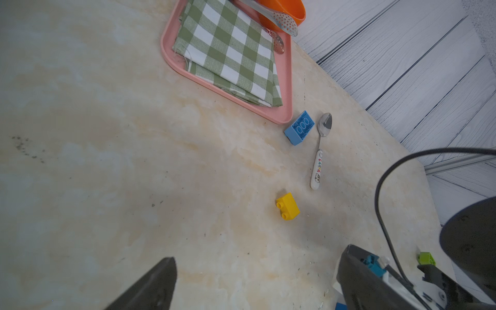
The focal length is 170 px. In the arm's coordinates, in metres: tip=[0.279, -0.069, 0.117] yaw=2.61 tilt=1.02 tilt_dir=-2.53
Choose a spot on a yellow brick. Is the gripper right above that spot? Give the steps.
Yellow brick: at (287, 206)
Where the gripper would land: (195, 255)
Offset right in the picture ~ 0.118 m
Offset up in the picture ~ 0.056 m
Picture right, in the arm's axes = (cos(yaw), sin(yaw)) = (cos(2.61), sin(2.61)) = (-0.862, 0.507)
Picture up, in the arm's axes = (-sin(yaw), cos(yaw)) = (-0.507, -0.862)
Move = offset right * picture right + offset up * picture up = 0.118 * (-0.862, 0.507) + 0.056 * (-0.507, -0.862) = (-0.130, 0.012) m
Goal = tip + move = (0.279, -0.069) + (-0.130, 0.012) = (0.149, -0.057) m
Length of the move = sqrt((-0.130)**2 + 0.012**2) = 0.131 m
Lined up (within 0.02 m)? 0.131 >= 0.02, so no
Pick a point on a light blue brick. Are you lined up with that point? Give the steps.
Light blue brick: at (300, 128)
Where the gripper would land: (195, 255)
Offset right in the picture ~ 0.151 m
Offset up in the picture ~ 0.185 m
Picture right, in the arm's axes = (cos(yaw), sin(yaw)) = (cos(2.61), sin(2.61)) = (-0.862, 0.507)
Picture up, in the arm's axes = (-sin(yaw), cos(yaw)) = (-0.507, -0.862)
Move = offset right * picture right + offset up * picture up = 0.151 * (-0.862, 0.507) + 0.185 * (-0.507, -0.862) = (-0.224, -0.083) m
Goal = tip + move = (0.279, -0.069) + (-0.224, -0.083) = (0.055, -0.152) m
Length of the move = sqrt((-0.224)**2 + (-0.083)**2) = 0.239 m
Lined up (within 0.02 m)? 0.239 >= 0.02, so no
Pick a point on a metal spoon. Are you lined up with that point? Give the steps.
Metal spoon: at (318, 153)
Where the gripper would land: (195, 255)
Offset right in the picture ~ 0.213 m
Offset up in the picture ~ 0.162 m
Picture right, in the arm's axes = (cos(yaw), sin(yaw)) = (cos(2.61), sin(2.61)) = (-0.862, 0.507)
Picture up, in the arm's axes = (-sin(yaw), cos(yaw)) = (-0.507, -0.862)
Move = offset right * picture right + offset up * picture up = 0.213 * (-0.862, 0.507) + 0.162 * (-0.507, -0.862) = (-0.266, -0.032) m
Goal = tip + move = (0.279, -0.069) + (-0.266, -0.032) = (0.013, -0.101) m
Length of the move = sqrt((-0.266)**2 + (-0.032)**2) = 0.268 m
Lined up (within 0.02 m)? 0.268 >= 0.02, so no
